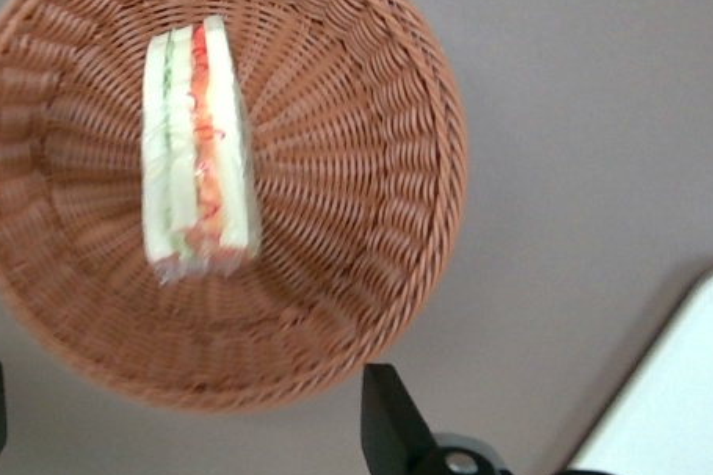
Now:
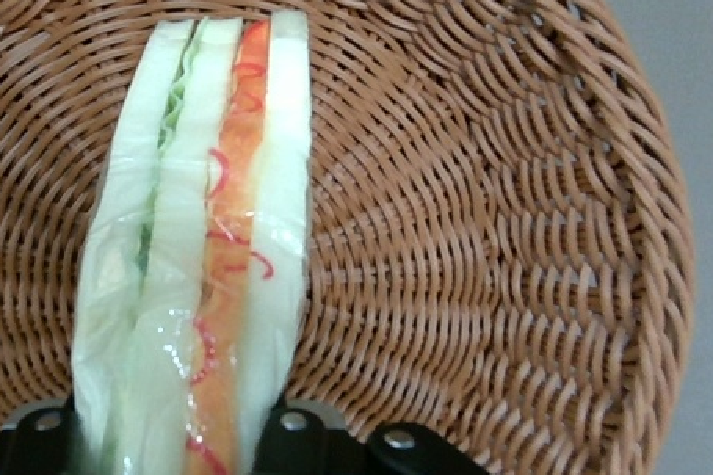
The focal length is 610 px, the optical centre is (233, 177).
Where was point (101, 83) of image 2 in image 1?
[132, 66]
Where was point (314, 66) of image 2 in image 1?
[246, 31]
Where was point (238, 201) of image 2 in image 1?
[205, 110]
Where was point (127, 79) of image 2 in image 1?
[146, 61]
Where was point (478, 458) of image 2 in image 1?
[385, 234]
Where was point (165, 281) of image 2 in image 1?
[179, 147]
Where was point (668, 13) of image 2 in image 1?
out of view
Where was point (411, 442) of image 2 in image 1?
on the gripper
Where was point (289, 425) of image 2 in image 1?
on the gripper
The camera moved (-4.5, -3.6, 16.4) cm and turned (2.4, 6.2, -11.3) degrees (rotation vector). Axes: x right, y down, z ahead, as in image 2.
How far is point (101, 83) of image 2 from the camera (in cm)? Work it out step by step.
In image 1: (132, 66)
Lens distortion: small
Corrected for the turn = (132, 66) rotated by (-2.4, -6.2, 11.3) degrees = (86, 66)
Disparity in y = 66 − 83 = -17 px
Pixels from centre = 66 − 177 = -111 px
Depth = (focal length × move down − pixels from centre × move ahead) ÷ disparity = (610 × (-3.6) − (-111) × 16.4) ÷ (-17) = (-2196 − (-1820.4)) ÷ (-17) = -375.6 ÷ (-17) = 22.1 cm
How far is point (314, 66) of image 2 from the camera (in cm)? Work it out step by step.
In image 1: (246, 31)
Lens distortion: small
Corrected for the turn = (246, 31) rotated by (-2.4, -6.2, 11.3) degrees = (206, 56)
Disparity in x = 206 − 314 = -108 px
Pixels from centre = 206 − 233 = -27 px
Depth = (focal length × move right − pixels from centre × move ahead) ÷ disparity = (610 × (-4.5) − (-27) × 16.4) ÷ (-108) = (-2745 − (-442.8)) ÷ (-108) = -2302.2 ÷ (-108) = 21.3 cm
